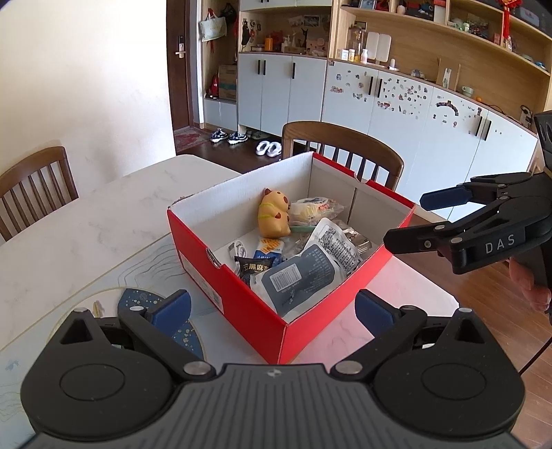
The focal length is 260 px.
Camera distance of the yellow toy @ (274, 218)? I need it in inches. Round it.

15

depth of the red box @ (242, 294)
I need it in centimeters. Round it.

23

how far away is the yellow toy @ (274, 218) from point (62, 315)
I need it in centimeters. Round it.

36

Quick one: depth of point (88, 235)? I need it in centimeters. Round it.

40

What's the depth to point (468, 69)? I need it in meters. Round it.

1.19

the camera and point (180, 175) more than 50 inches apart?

no

